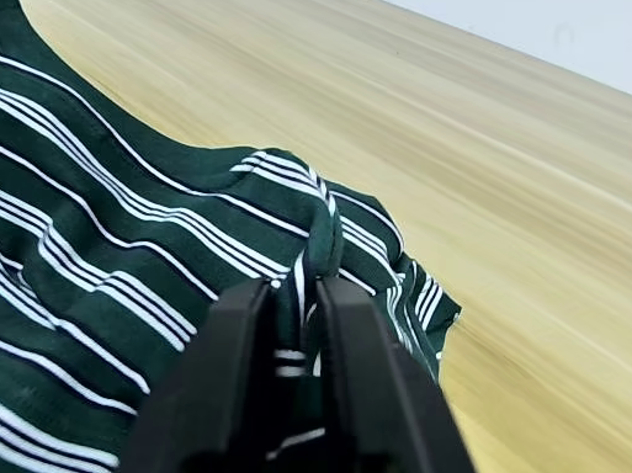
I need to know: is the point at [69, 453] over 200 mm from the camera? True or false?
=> False
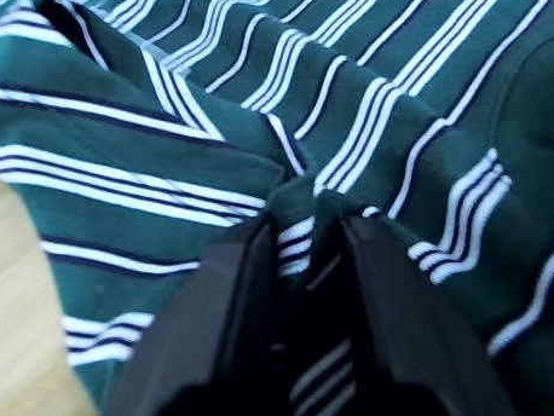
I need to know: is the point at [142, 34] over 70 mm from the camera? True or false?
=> True
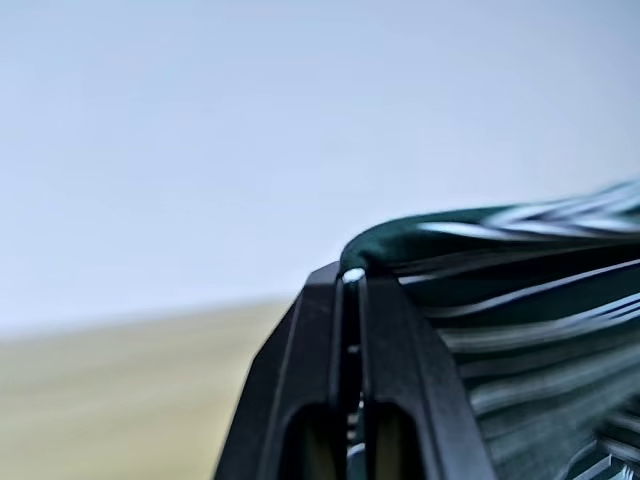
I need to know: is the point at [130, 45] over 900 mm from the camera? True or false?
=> False
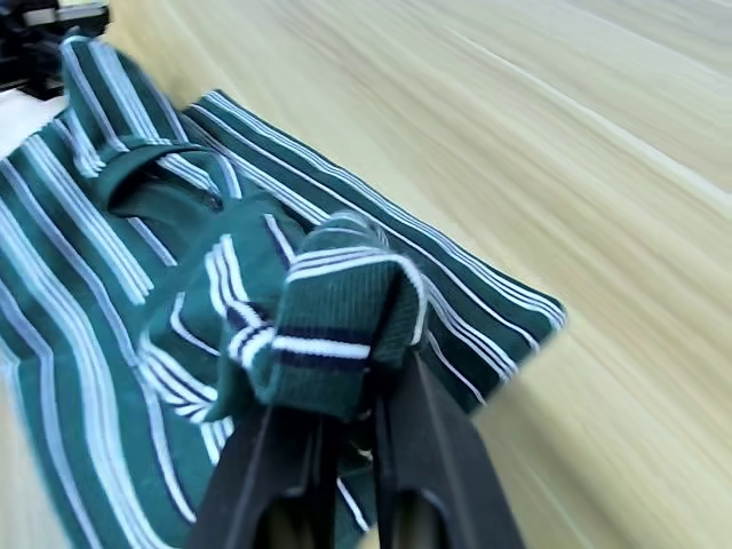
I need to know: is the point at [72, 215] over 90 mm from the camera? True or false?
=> True
